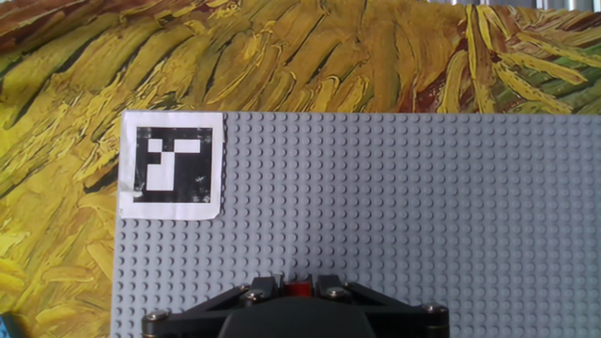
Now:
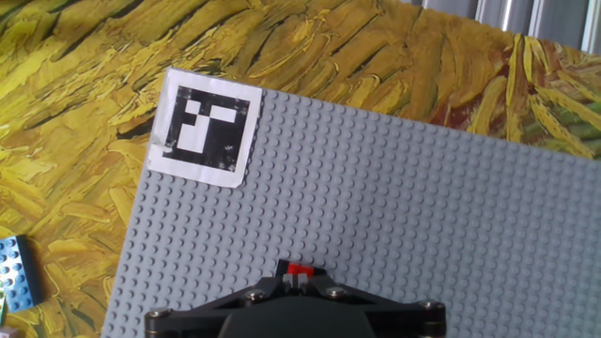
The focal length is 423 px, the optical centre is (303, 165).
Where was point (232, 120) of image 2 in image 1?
[197, 150]
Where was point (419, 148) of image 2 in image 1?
[392, 140]
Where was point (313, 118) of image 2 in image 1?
[279, 132]
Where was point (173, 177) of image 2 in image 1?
[148, 221]
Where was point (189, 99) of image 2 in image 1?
[150, 139]
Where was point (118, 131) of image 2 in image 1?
[85, 186]
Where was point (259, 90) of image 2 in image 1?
[220, 114]
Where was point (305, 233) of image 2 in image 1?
[295, 249]
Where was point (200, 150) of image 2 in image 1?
[171, 188]
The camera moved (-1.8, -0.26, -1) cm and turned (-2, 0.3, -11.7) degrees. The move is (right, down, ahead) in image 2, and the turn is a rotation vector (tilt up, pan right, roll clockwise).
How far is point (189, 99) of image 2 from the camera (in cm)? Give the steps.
Match in image 1: (150, 139)
Lens distortion: small
Corrected for the turn = (150, 139) rotated by (2, -0.3, 11.7) degrees = (157, 93)
Shift in x = 157 − 189 = -32 px
Pixels from centre = 157 − 303 = -146 px
Depth = (focal length × move right − pixels from centre × move ahead) ÷ shift = (423 × (-1.8) − (-146) × (-1)) ÷ (-32) = (-761.4 − 146) ÷ (-32) = -907.4 ÷ (-32) = 28.4 cm
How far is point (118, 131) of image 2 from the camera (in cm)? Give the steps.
Match in image 1: (85, 186)
Lens distortion: small
Corrected for the turn = (85, 186) rotated by (2, -0.3, 11.7) degrees = (84, 126)
Shift in x = 84 − 118 = -34 px
Pixels from centre = 84 − 303 = -219 px
Depth = (focal length × move right − pixels from centre × move ahead) ÷ shift = (423 × (-1.8) − (-219) × (-1)) ÷ (-34) = (-761.4 − 219) ÷ (-34) = -980.4 ÷ (-34) = 28.8 cm
